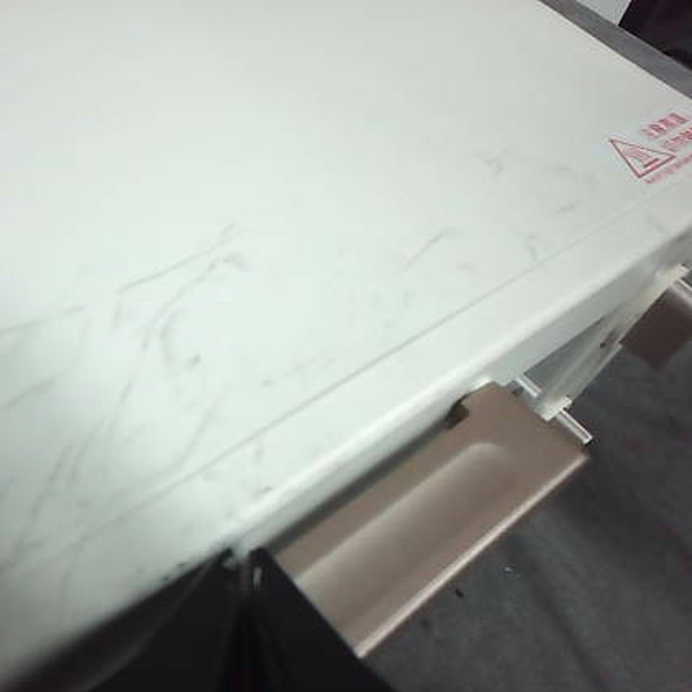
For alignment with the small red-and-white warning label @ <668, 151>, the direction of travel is right.
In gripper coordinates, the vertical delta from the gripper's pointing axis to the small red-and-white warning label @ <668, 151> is 61 millimetres up.
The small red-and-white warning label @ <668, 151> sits 222 millimetres from the camera.
